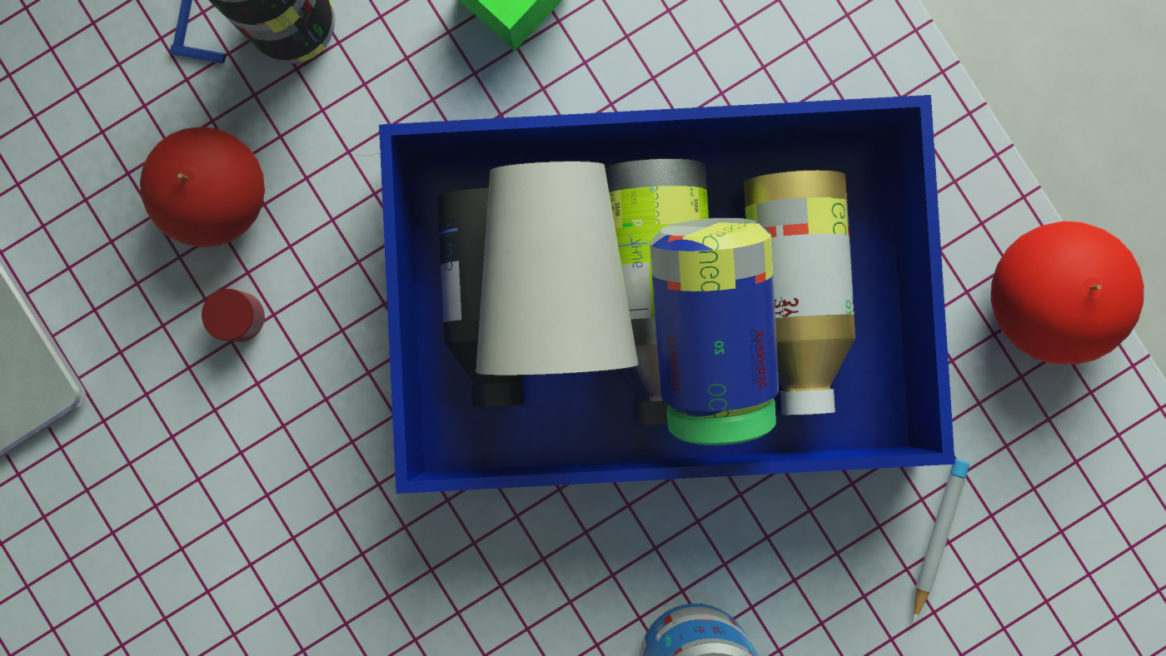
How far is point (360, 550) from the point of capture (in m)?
0.760

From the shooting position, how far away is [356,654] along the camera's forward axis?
2.487 ft

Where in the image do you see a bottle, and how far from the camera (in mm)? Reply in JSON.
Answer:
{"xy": [807, 280], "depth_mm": 705}

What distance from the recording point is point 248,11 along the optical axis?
25.98 inches

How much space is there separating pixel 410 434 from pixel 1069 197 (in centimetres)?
104.1

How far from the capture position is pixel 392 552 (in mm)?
760

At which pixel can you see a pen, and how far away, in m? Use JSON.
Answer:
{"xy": [939, 534], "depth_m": 0.750}

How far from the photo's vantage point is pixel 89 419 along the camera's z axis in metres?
0.765

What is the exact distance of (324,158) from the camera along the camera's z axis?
770 mm

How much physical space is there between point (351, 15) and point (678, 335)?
0.298 metres

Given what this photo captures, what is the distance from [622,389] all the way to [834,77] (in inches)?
8.95

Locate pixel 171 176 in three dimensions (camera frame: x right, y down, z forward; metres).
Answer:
(-0.227, -0.084, 0.707)

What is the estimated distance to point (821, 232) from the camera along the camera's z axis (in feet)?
2.319

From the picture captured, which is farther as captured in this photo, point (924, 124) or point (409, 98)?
point (409, 98)

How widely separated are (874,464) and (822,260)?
0.376ft

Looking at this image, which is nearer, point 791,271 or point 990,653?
point 791,271

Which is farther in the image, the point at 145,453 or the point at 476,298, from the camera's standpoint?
the point at 145,453

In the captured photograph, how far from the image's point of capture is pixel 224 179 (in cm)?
71.1

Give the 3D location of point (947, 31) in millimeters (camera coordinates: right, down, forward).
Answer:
(425, -346, 1494)
